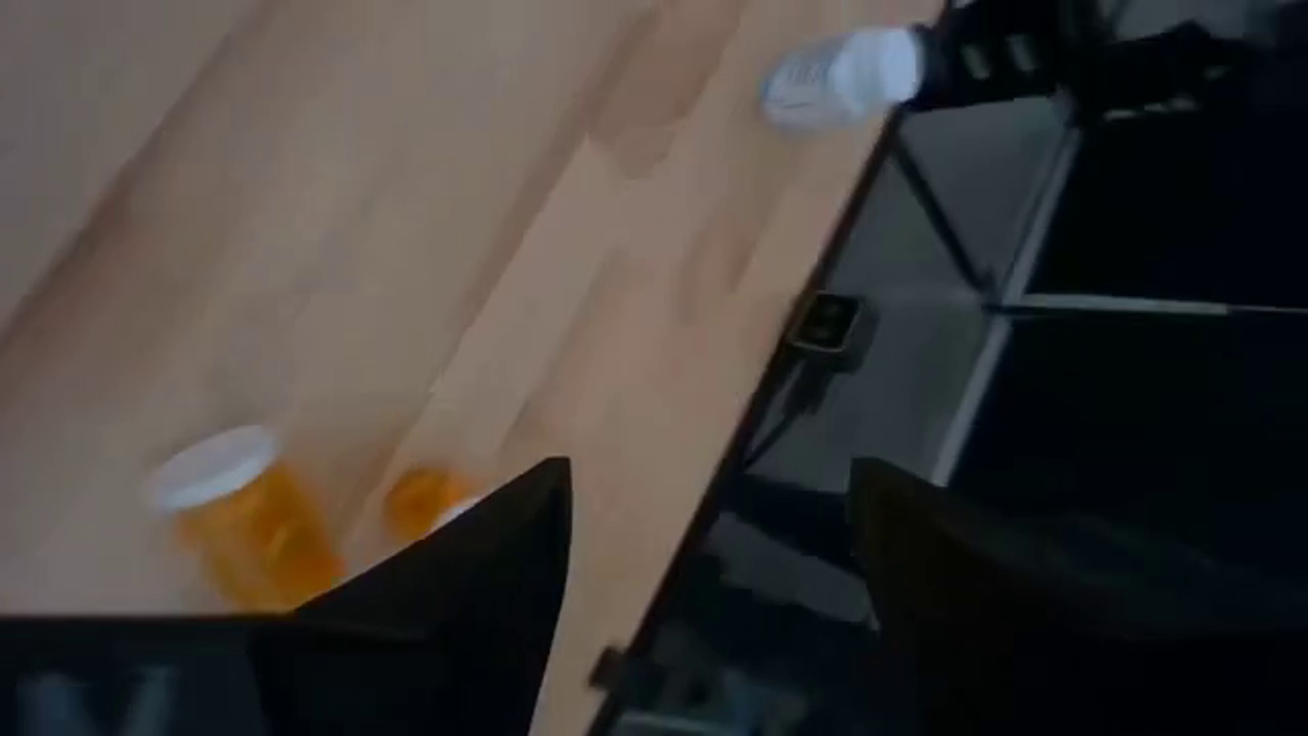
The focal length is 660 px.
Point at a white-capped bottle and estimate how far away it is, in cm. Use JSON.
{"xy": [851, 74], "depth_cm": 37.3}
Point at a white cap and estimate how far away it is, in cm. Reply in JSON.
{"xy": [225, 461], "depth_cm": 22.6}
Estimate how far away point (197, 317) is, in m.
0.248
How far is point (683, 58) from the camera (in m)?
0.369
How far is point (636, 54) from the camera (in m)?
0.349
